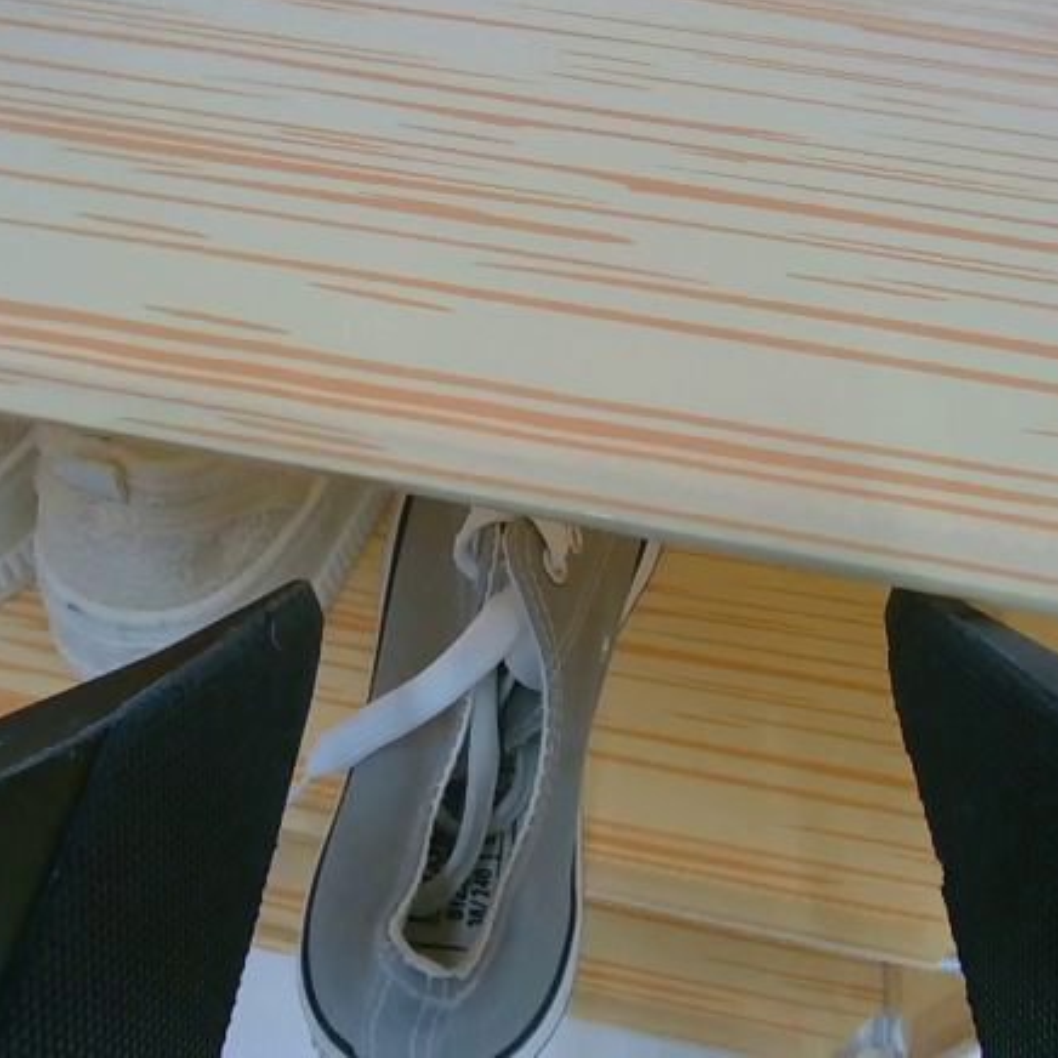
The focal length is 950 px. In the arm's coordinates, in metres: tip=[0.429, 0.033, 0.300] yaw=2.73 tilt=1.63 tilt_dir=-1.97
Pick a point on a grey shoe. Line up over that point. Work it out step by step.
Grey shoe: at (459, 816)
Spot straight below the gripper: (595, 599)
Error right in the picture ≈ -0.024 m
Error up in the picture ≈ 0.005 m (as if seen from straight overhead; perspective puts the point's pixel below the landing spot)
Picture right, in the arm's axes = (cos(yaw), sin(yaw)) = (cos(2.73), sin(2.73)) = (-0.916, 0.400)
Picture up, in the arm's axes = (-sin(yaw), cos(yaw)) = (-0.400, -0.916)
Move = error right × picture right + error up × picture up = -0.024 × (-0.916, 0.400) + 0.005 × (-0.400, -0.916) = (0.020, -0.014) m
Goal = tip + move = (0.429, 0.033) + (0.020, -0.014) = (0.449, 0.019) m
Distance to move = √(0.020² + (-0.014)²) = 0.024 m
Already lined up (within 0.02 m)? 0.024 ≥ 0.02, so no
